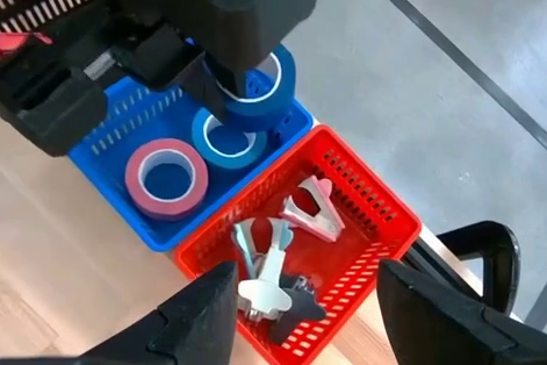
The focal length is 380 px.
On screen, must the pink roll located at [163, 151] move down or up to reach the red basket located at [338, 263]? Return JSON. Answer: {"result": "down"}
is the pink roll located at [163, 151] too wide for a gripper opening of 1.2 inches? Return JSON. Answer: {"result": true}
the spot where the pink roll located at [163, 151] is: what camera-relative move (left/right, up/down, forward/back) gets the blue basket located at [150, 115] there? I need it in inches. Positive means left and down and forward. Return JSON. Answer: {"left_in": -0.7, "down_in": 1.3, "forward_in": -0.9}
The red basket located at [338, 263] is the destination. Which way should the pink roll located at [163, 151] be pushed: left or right? Return JSON. Answer: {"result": "right"}
When the red basket located at [338, 263] is moved to the blue roll located at [232, 162], does it go right or left in the photo? Return JSON. Answer: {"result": "left"}
From the blue roll located at [232, 162], is the red basket located at [338, 263] down or up in the frame? Return JSON. Answer: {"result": "down"}
